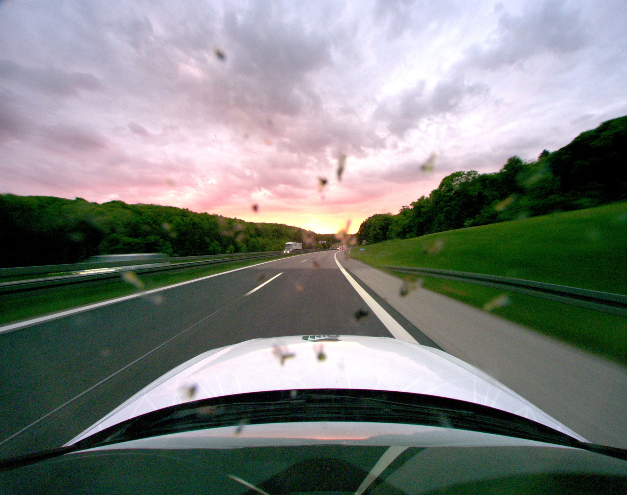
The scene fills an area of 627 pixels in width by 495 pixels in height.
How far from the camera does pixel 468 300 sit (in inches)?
246

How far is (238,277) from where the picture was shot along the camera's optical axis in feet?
42.6

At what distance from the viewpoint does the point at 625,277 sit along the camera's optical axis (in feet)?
17.1

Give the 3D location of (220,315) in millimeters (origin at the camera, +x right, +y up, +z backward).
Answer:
(-2319, -1634, -5589)

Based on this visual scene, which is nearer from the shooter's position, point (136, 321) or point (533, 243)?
point (136, 321)

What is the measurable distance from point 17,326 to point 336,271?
13114 millimetres

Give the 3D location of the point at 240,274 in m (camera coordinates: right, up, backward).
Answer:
(-4.70, -1.72, -14.23)

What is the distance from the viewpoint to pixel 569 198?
57176 mm

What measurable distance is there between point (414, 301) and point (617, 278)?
14.8 feet

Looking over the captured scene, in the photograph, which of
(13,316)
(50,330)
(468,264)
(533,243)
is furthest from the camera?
(468,264)

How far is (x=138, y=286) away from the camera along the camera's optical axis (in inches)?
376

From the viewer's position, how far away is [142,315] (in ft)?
18.6

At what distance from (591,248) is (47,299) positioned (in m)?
15.5

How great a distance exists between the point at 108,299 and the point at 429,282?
10.9 meters

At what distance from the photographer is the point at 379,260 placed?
19816mm

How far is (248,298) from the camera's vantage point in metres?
7.37

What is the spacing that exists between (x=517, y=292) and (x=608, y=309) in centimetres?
162

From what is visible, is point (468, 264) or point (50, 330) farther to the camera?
point (468, 264)

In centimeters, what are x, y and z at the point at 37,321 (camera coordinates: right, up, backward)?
(-624, -167, -522)

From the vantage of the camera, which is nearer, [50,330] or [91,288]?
[50,330]

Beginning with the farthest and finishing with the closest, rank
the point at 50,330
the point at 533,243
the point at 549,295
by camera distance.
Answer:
the point at 533,243 → the point at 50,330 → the point at 549,295

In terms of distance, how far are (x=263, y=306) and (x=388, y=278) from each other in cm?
697

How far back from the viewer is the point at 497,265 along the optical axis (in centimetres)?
879
